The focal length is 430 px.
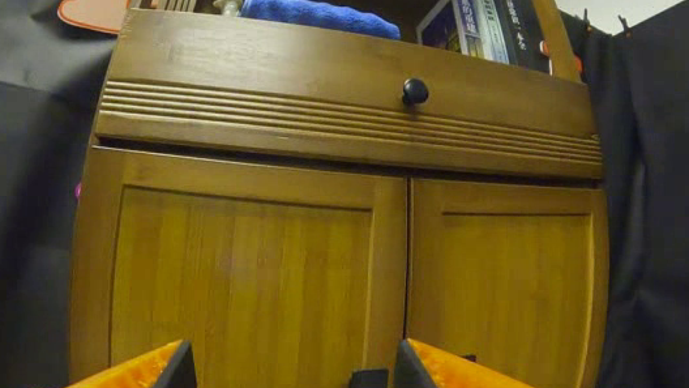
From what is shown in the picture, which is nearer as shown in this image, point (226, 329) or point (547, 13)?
point (226, 329)

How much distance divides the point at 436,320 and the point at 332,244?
120mm

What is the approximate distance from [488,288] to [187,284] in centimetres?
25.9

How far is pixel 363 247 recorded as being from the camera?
33.2 cm

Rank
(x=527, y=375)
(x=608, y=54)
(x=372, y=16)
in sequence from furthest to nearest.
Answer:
(x=608, y=54)
(x=372, y=16)
(x=527, y=375)

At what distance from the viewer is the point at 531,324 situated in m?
0.370

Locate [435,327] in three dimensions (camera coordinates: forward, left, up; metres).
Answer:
(0.338, -0.079, -0.131)

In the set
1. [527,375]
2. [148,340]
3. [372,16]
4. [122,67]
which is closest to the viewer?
[148,340]

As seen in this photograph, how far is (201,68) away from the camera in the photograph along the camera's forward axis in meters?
0.317

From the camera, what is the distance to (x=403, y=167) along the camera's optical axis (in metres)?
0.359

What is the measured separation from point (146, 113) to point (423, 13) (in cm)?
66.6

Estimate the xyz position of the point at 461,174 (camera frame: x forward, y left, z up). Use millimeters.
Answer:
(376, -109, 19)

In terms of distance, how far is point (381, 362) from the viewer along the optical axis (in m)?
0.317

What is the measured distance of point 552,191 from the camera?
0.400 meters

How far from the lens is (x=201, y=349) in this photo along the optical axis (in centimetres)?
28.0

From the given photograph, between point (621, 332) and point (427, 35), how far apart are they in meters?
1.080

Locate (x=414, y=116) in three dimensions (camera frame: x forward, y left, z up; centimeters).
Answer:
(36.4, -6.4, 7.7)

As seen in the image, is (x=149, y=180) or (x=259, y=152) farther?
(x=259, y=152)

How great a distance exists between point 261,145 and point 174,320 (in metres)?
0.167

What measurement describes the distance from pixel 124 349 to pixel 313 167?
0.722 ft

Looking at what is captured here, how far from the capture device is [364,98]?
1.162 feet

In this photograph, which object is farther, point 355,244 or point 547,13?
point 547,13

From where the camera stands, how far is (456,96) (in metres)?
0.384
